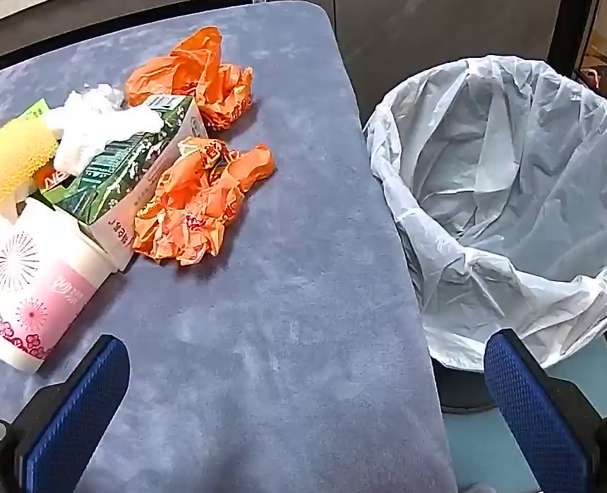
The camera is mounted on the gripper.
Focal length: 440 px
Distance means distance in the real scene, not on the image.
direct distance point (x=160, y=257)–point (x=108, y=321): 5.2cm.
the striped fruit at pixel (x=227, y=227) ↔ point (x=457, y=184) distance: No striped fruit in view.
